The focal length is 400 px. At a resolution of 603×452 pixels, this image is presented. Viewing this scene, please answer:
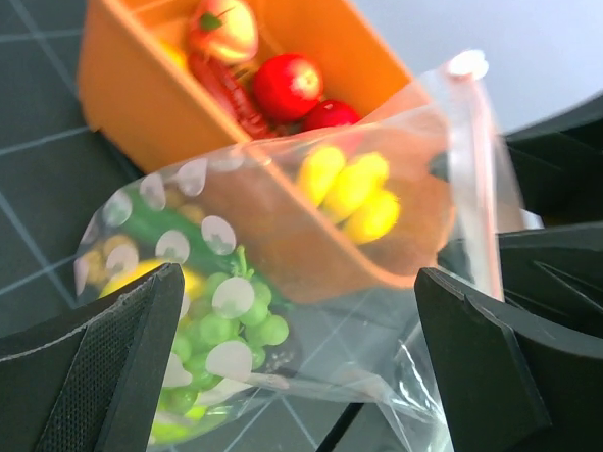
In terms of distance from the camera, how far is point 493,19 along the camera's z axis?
1.945 feet

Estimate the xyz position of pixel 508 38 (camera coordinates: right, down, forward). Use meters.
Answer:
(0.312, -0.282, 0.592)

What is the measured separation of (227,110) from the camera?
40.2 cm

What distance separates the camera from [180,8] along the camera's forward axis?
45.4 centimetres

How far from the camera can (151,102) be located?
304mm

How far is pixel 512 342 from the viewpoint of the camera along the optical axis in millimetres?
80

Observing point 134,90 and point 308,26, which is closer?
point 134,90

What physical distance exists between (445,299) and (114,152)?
375mm

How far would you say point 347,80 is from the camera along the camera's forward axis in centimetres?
50.0

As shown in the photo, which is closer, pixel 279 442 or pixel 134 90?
pixel 134 90

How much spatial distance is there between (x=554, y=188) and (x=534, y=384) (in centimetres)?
18.3

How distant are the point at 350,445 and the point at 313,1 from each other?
1.639ft

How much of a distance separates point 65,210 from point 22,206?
3.1 cm

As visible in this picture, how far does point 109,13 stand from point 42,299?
0.721 feet

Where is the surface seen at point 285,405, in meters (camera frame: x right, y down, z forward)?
(-0.016, 0.182, 0.404)

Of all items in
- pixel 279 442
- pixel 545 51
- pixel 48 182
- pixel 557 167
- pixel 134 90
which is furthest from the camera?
pixel 545 51

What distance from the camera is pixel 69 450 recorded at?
7.8cm

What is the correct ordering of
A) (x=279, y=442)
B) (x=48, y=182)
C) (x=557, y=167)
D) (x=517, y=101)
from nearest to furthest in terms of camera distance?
(x=557, y=167), (x=48, y=182), (x=279, y=442), (x=517, y=101)

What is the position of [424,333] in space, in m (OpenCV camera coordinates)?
(0.043, 0.037, 0.138)

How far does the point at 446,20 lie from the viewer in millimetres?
631

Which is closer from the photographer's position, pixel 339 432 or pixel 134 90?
pixel 134 90

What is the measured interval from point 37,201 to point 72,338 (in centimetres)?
31.5

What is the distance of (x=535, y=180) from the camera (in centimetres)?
21.7
